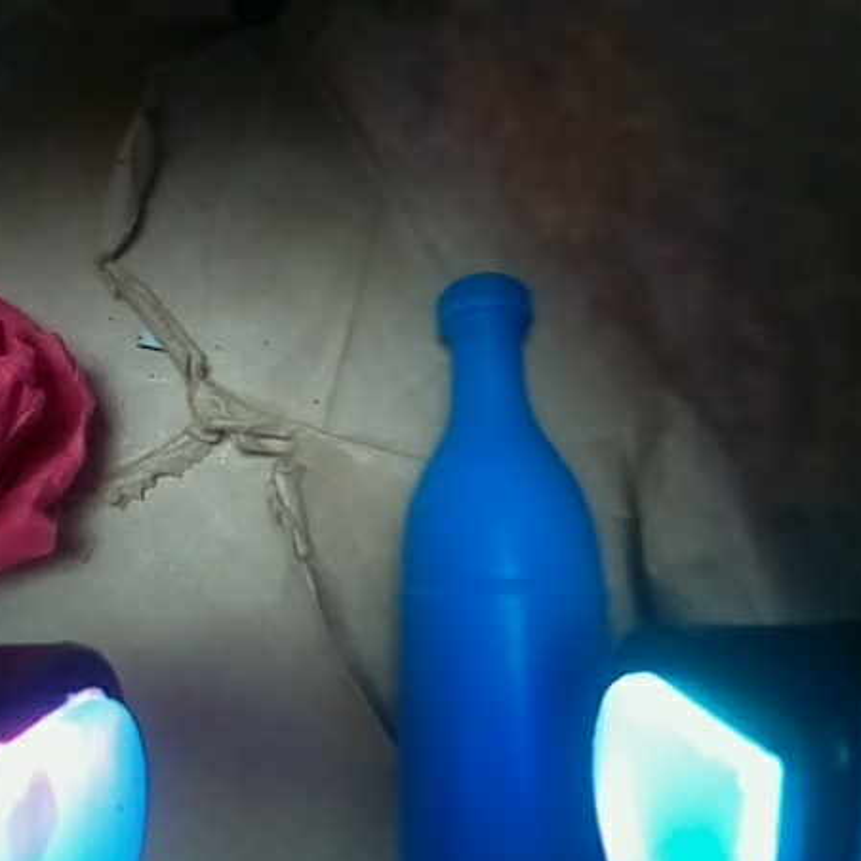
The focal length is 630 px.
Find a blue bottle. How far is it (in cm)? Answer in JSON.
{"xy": [503, 595], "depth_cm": 9.3}
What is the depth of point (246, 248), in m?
0.121
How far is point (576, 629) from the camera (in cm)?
9.3
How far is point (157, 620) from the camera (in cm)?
11.2
